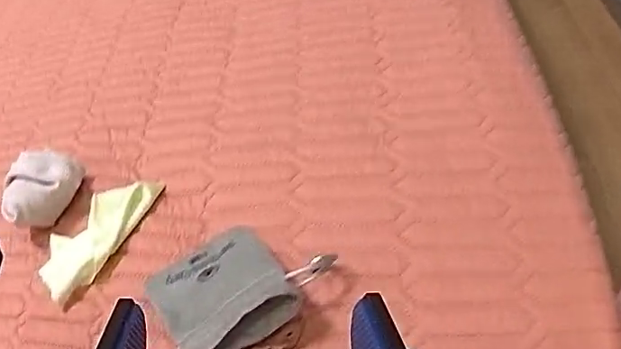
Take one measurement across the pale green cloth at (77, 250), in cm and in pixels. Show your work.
Real size: about 9.3 cm
Edges: (48, 287), (130, 185)
Size in pixels = sqrt((130 - 48)^2 + (287 - 185)^2) = 131 px
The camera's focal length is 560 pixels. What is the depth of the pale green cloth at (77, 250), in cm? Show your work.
Depth = focal length * real size / size in pixels = 560 * 9.3 / 131 = 39.8 cm
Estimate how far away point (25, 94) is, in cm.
55.1
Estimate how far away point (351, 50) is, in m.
0.422
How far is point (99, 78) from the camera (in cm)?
51.5
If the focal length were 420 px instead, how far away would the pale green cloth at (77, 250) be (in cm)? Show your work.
Depth = focal length * real size / size in pixels = 420 * 9.3 / 131 = 29.8 cm
